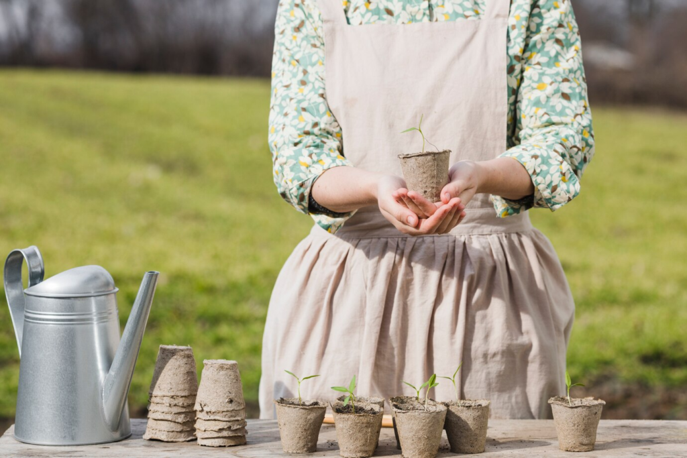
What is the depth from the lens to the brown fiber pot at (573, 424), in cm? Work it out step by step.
Opposite edges: (548, 402), (605, 403)
Actual size across the view ≈ 8.4 cm
Size in the image = √((605 - 548)² + (403 - 402)²) = 57 px
Focal length ≈ 2290 px
Distance = focal length × actual size / size in the image = 2290 × 8.4 / 57 = 337.5 cm
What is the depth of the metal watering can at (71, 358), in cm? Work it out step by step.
Opposite edges: (36, 246), (36, 444)
Actual size across the view ≈ 29.7 cm
Size in the image = 444 - 246 = 198 px
Distance = focal length × actual size / size in the image = 2290 × 29.7 / 198 = 343.5 cm
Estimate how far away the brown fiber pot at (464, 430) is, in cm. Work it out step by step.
Opposite edges: (467, 400), (467, 453)
Actual size across the view ≈ 7.9 cm
Size in the image = 453 - 400 = 53 px
Distance = focal length × actual size / size in the image = 2290 × 7.9 / 53 = 341.3 cm
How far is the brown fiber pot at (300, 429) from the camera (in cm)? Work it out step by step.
Opposite edges: (295, 398), (295, 453)
Actual size across the view ≈ 8.1 cm
Size in the image = 453 - 398 = 55 px
Distance = focal length × actual size / size in the image = 2290 × 8.1 / 55 = 337.3 cm
